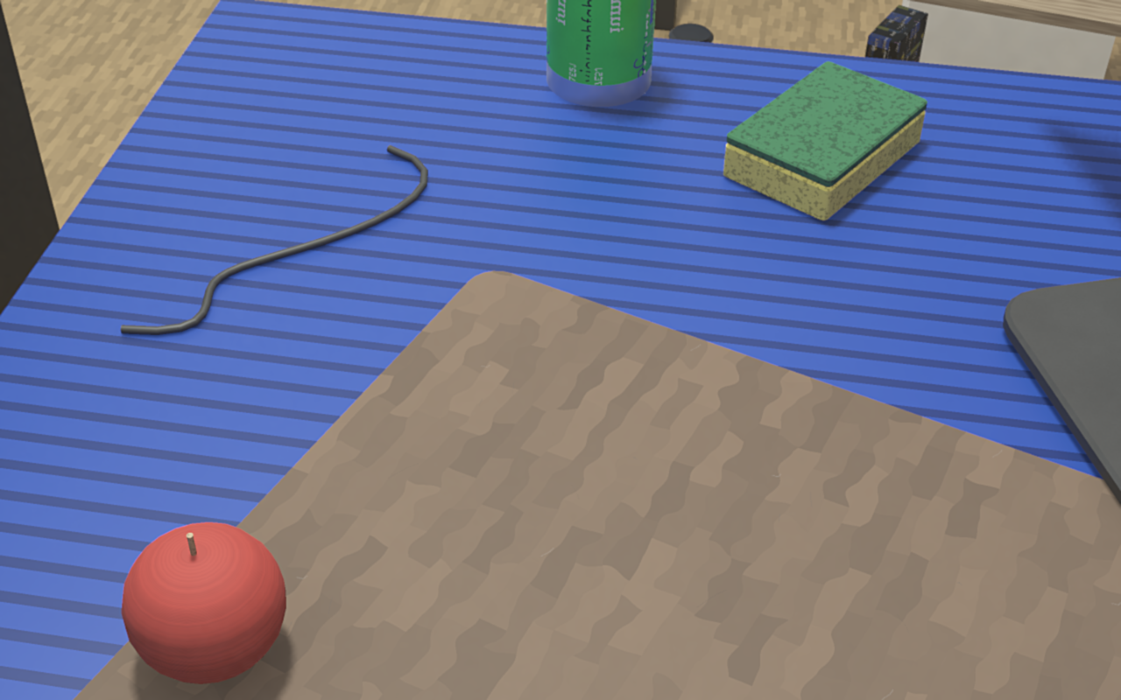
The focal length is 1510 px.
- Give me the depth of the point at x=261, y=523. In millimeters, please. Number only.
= 656
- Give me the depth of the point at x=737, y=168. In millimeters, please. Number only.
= 850
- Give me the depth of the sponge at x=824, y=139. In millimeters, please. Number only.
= 840
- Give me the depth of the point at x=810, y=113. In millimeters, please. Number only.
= 860
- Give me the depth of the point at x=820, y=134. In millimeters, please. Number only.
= 844
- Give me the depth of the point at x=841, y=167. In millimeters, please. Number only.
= 819
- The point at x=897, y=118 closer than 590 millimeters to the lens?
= Nope.
